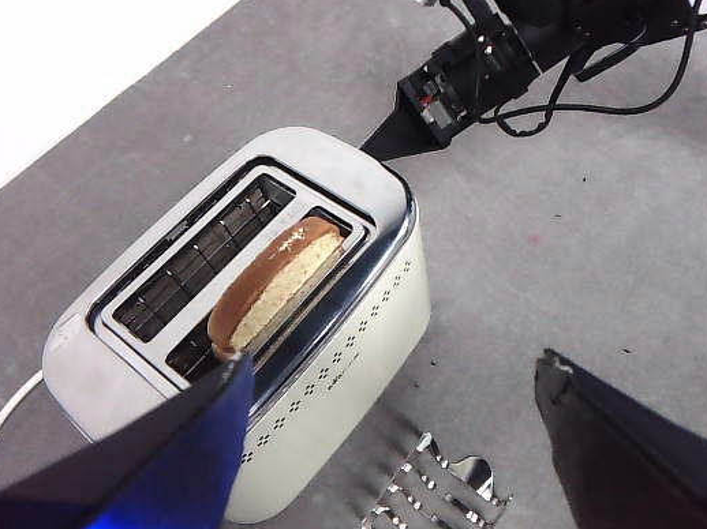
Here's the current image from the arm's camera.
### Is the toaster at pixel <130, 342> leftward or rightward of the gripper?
I'd say left.

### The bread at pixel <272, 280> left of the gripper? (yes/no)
yes

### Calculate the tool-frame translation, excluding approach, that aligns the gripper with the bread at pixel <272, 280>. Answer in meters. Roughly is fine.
You'd move 0.07 m left and 0.07 m down.

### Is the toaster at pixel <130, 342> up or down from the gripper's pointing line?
Shift down.

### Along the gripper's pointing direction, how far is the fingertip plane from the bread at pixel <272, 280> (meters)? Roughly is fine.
Roughly 0.20 m ahead of the tips.

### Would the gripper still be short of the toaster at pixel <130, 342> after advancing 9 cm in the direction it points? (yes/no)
yes

